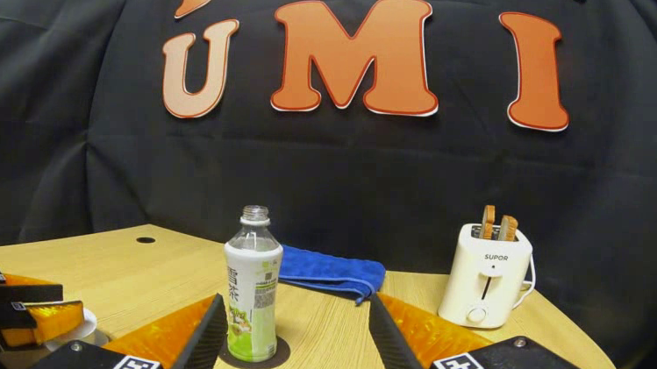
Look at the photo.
Q: Give me the range from the camera to the spot at (x=381, y=307). Measure in cm. No need to be exact. Don't use digits.
A: Thirteen centimetres
Q: From where the camera stands, is the spot at (x=417, y=15) or the spot at (x=107, y=73) closer?
A: The spot at (x=417, y=15)
Q: From where this photo was taken, how far away is the spot at (x=350, y=308)? Measure in cm. No need to be exact. Don't use digits.
A: Forty-four centimetres
Q: What distance separates the spot at (x=415, y=69) from the spot at (x=107, y=73)? Measure in cm. No need to be exact. Don't use digits.
A: One hundred three centimetres
Q: So how far away from us is the spot at (x=191, y=343) in this picture? Measure in cm. No need to be exact. Don't use digits.
A: Nine centimetres
